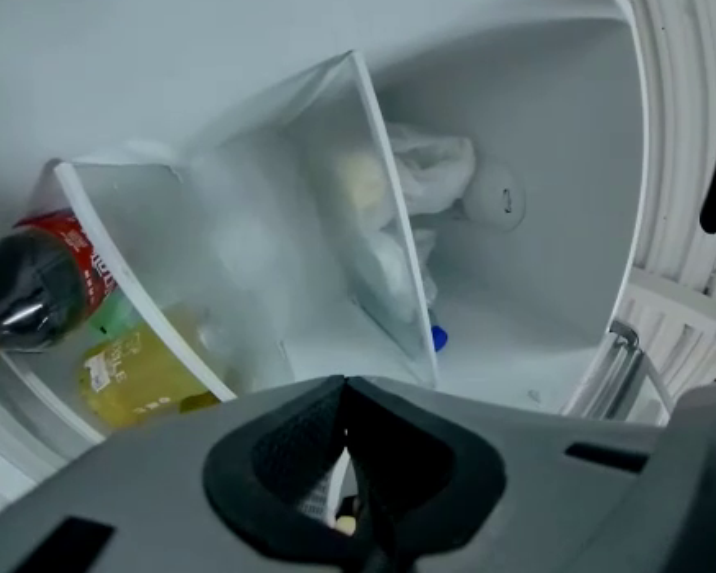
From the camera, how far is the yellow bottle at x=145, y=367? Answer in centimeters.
19.4 cm
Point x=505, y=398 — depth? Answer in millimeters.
305 mm
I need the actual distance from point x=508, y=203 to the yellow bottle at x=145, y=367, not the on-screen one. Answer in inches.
19.2 in
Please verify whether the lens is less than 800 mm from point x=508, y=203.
yes
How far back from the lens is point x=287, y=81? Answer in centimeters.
15.9 cm
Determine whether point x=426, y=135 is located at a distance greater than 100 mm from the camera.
yes
